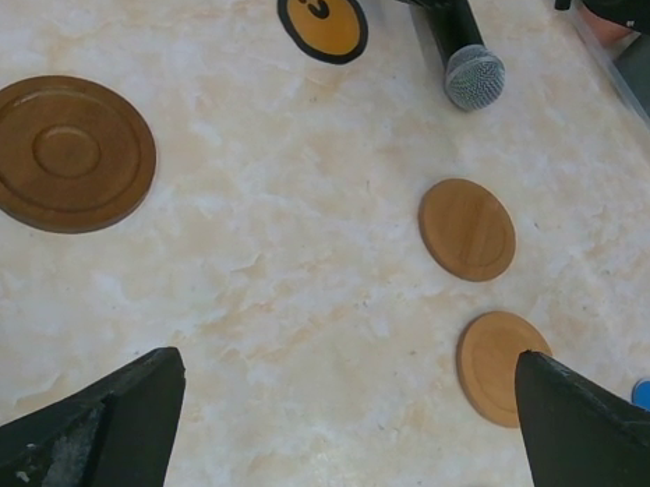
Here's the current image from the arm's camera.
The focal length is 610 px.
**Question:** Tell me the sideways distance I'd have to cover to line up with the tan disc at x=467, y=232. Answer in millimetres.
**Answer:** right by 100

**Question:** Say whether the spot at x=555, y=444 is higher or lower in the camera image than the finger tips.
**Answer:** lower

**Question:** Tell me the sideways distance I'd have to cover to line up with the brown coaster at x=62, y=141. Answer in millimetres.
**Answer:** left by 183

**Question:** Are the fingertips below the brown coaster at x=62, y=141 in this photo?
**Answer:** yes

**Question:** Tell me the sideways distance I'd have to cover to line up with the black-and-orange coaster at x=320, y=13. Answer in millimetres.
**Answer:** left by 22

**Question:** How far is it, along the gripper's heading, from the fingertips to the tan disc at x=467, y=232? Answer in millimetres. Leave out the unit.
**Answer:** 273

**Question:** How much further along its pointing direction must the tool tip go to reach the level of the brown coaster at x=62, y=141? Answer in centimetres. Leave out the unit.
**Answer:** 24.1

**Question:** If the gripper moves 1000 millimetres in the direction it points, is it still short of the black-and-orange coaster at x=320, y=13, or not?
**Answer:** no

